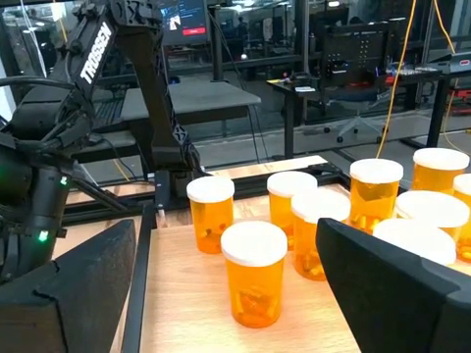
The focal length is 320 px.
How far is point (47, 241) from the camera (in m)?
0.294
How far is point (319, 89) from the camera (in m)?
2.339
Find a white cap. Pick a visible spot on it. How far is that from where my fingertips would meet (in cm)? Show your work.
Where the fingertips would meet: pixel (231, 231), depth ~ 10.9 cm
White cap: pixel (254, 240), depth ~ 22.1 cm
Forward = object depth - fingertip depth = 22.1 - 10.9 = 11.2 cm
Right of the fingertips ~ 2.7 cm
Down from the fingertips ~ 2.6 cm
Straight-line distance = sqrt(forward**2 + right**2 + down**2) = sqrt(11.2**2 + 2.7**2 + 2.6**2) = 11.8 cm
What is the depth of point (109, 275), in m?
0.082
